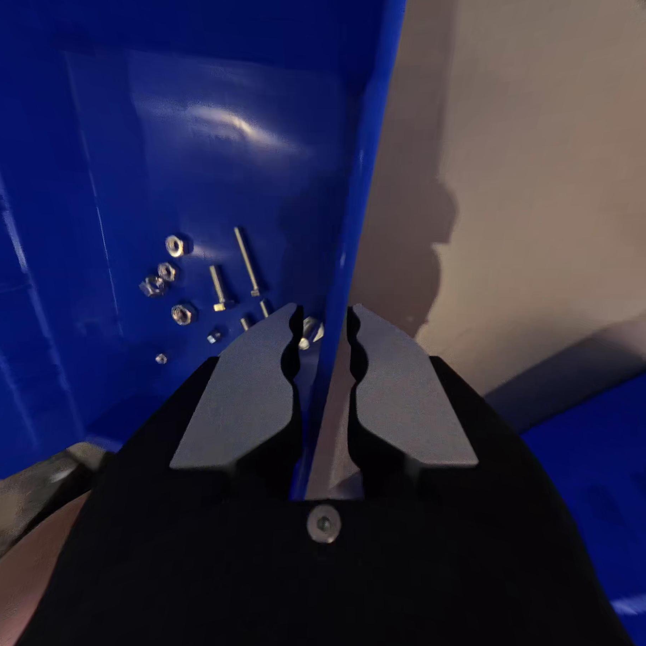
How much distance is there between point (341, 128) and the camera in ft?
0.485

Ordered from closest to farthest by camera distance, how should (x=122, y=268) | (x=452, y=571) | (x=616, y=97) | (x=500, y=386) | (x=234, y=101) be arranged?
(x=452, y=571)
(x=616, y=97)
(x=234, y=101)
(x=500, y=386)
(x=122, y=268)

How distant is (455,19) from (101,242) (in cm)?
25.0

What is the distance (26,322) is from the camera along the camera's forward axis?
19.0cm

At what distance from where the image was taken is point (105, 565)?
49 millimetres

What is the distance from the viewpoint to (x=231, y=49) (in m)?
0.138

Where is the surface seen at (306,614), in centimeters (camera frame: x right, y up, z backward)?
(-0.2, -4.1, -4.0)

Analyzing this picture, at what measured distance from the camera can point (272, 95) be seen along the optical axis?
14.9 cm

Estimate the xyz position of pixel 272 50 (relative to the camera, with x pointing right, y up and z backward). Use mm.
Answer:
(-23, 125, -132)

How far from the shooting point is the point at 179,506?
0.057 m

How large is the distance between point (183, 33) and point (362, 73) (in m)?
0.086

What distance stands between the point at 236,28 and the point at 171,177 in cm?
9.0

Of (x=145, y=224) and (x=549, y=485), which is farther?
(x=145, y=224)

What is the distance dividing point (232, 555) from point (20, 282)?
0.226 m

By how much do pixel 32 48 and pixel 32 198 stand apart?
7.6 centimetres

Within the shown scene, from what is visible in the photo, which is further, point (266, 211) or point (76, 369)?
point (76, 369)

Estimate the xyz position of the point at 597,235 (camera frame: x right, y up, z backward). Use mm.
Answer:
(137, 44, -140)

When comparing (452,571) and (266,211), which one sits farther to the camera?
(266,211)

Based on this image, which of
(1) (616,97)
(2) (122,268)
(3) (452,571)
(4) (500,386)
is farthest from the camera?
(2) (122,268)

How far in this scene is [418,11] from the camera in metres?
0.123

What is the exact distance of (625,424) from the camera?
0.147m

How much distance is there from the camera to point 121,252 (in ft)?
0.712

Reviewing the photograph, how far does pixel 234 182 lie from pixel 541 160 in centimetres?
16.2
